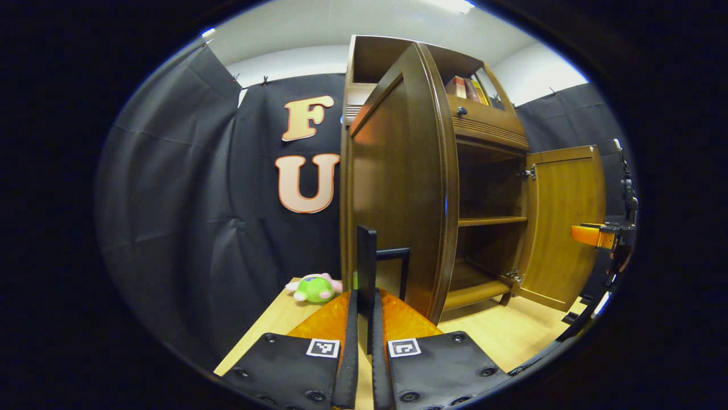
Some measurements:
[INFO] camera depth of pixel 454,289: 52 centimeters
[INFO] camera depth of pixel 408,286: 14 centimeters
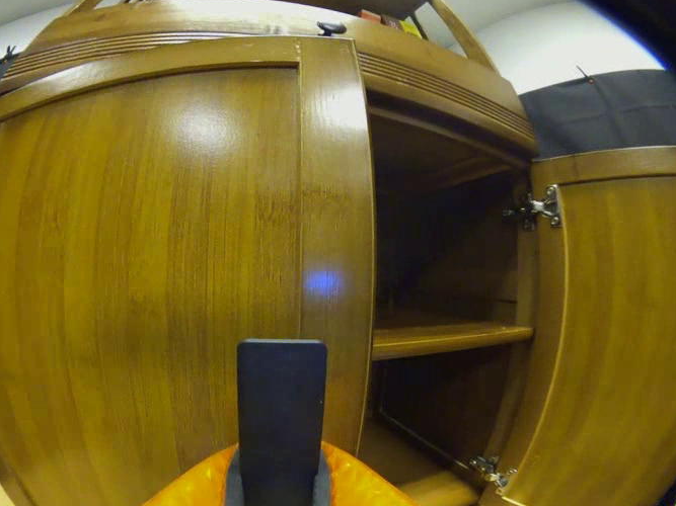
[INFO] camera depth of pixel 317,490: 8 centimeters
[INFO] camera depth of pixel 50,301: 12 centimeters
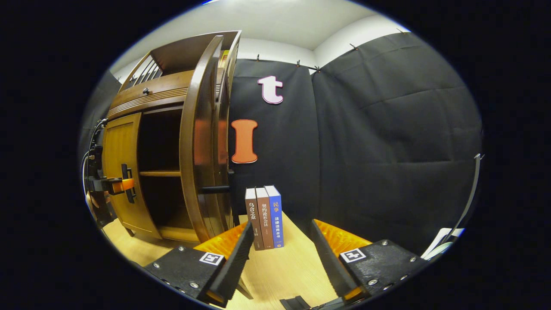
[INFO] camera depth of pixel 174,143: 66 centimeters
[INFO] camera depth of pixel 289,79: 104 centimeters
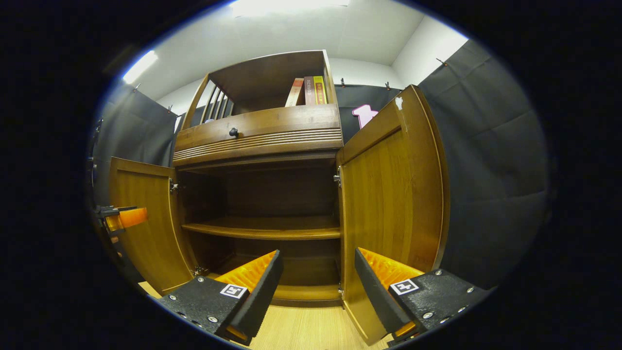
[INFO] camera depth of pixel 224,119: 41 centimeters
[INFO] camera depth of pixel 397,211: 15 centimeters
